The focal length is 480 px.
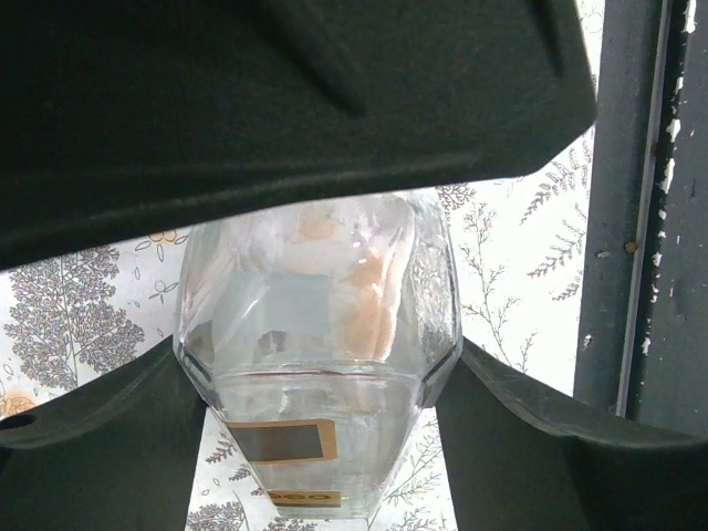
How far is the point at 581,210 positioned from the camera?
24.9cm

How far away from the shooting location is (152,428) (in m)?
0.09

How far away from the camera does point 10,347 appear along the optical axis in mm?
288

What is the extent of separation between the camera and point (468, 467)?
10.7 centimetres

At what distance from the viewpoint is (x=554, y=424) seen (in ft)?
0.24

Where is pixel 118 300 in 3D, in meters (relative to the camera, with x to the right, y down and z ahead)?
(-0.140, 0.021, 0.275)

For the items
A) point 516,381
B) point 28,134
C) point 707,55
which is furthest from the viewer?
point 707,55

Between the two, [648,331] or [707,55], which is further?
[648,331]

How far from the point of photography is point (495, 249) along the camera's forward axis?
10.09 inches

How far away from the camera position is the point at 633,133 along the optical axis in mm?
239

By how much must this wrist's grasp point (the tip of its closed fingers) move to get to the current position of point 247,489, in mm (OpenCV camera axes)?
(-62, 129, 162)

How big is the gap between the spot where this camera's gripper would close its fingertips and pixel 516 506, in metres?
0.08

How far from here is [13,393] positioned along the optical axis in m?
0.30

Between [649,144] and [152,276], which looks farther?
[152,276]

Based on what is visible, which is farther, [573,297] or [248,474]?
[248,474]

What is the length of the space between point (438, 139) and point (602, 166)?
0.23m

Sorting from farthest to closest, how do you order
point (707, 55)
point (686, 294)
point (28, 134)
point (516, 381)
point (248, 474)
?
point (248, 474)
point (686, 294)
point (707, 55)
point (516, 381)
point (28, 134)

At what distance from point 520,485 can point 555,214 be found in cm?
19.8

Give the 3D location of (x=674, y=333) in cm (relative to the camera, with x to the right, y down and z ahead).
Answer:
(17.4, 3.7, 26.4)

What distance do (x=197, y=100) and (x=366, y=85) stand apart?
0.02m

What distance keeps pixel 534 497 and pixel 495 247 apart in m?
0.20

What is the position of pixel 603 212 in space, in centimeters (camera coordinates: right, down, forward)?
(12.8, -2.7, 25.0)

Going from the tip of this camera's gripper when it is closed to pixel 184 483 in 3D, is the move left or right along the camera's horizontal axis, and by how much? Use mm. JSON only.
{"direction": "left", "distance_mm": 32}

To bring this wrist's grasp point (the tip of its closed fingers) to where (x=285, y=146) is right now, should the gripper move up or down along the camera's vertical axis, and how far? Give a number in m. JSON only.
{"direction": "up", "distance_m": 0.032}

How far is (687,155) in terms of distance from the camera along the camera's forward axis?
0.24 m

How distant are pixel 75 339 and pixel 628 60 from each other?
33.8 cm

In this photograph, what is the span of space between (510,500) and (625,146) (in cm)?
21.6
